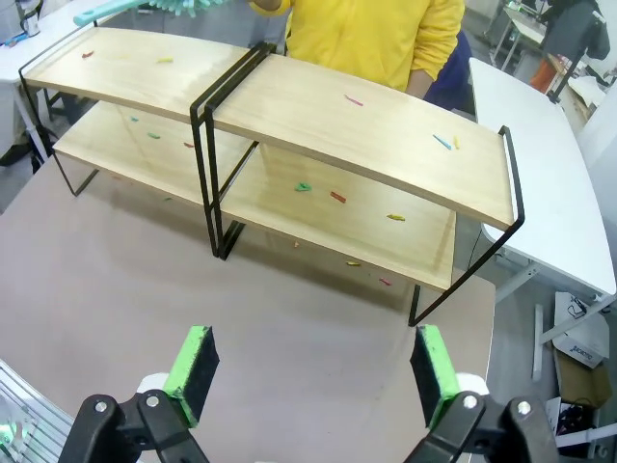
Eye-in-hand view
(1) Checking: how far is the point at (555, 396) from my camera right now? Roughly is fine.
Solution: 1.35 metres.
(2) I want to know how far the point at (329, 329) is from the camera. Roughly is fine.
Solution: 0.62 metres.
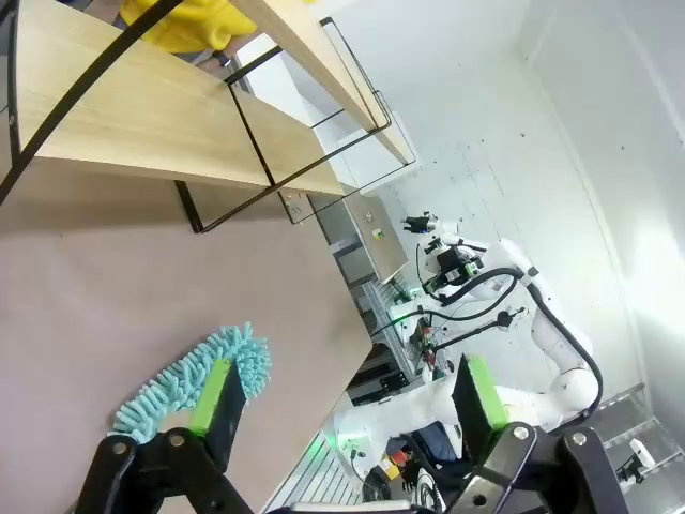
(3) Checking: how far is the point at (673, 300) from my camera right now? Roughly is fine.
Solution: 2.11 metres.
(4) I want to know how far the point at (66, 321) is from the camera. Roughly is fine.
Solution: 0.33 metres.
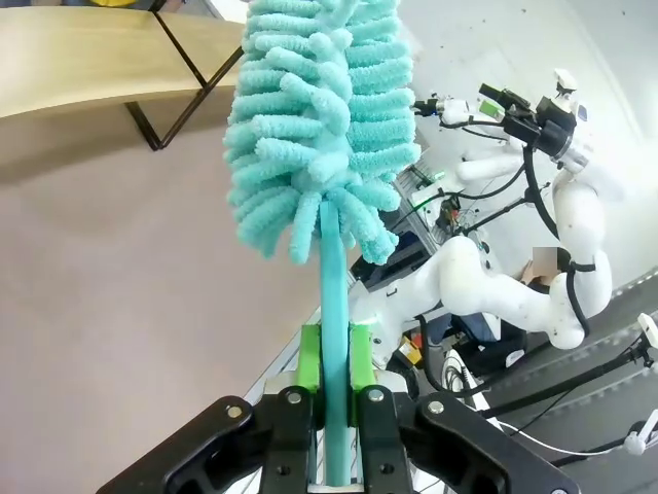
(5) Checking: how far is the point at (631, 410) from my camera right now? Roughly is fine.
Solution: 1.91 metres.
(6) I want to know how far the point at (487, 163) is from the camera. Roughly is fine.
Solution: 1.75 metres.
